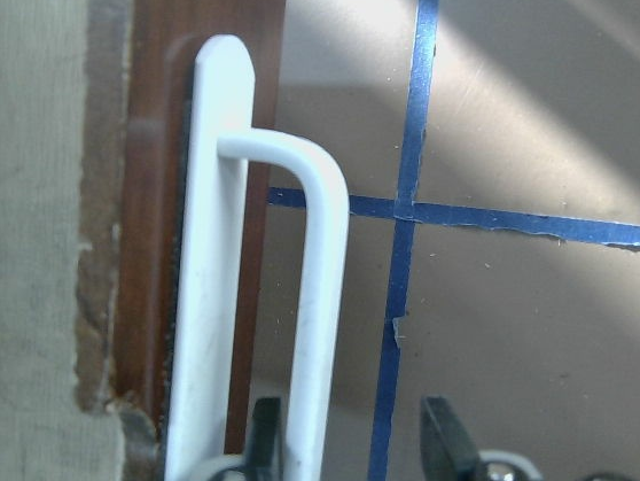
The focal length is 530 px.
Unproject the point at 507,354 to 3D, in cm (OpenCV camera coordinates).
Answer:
(8.9, 5.4, 25.6)

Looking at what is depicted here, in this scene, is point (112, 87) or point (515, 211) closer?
point (112, 87)

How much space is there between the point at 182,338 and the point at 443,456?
0.072m

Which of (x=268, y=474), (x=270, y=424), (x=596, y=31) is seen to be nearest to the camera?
(x=268, y=474)

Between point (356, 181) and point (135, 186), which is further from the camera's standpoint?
point (356, 181)

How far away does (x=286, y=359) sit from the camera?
0.295 metres

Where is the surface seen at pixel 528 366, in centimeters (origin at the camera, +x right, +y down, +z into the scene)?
(9.8, 6.0, 25.3)

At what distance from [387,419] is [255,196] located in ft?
0.521

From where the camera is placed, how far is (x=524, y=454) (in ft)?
0.842

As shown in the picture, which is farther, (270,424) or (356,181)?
(356,181)

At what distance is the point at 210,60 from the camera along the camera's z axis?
131 millimetres

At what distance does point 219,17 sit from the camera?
0.467ft

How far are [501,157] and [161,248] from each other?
0.579 feet

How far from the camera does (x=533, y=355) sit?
0.252 meters

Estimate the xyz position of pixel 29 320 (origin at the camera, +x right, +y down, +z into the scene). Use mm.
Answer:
(-98, 27, 177)

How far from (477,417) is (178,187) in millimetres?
199

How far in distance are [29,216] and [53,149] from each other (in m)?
0.024

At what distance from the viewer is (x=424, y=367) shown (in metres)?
0.269

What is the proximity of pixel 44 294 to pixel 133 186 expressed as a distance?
0.079 meters

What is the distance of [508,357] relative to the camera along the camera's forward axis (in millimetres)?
255

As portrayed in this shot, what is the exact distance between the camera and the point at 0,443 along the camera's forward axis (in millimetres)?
188

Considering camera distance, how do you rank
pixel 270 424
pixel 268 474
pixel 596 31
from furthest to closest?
pixel 596 31 → pixel 270 424 → pixel 268 474

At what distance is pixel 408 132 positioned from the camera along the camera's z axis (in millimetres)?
263
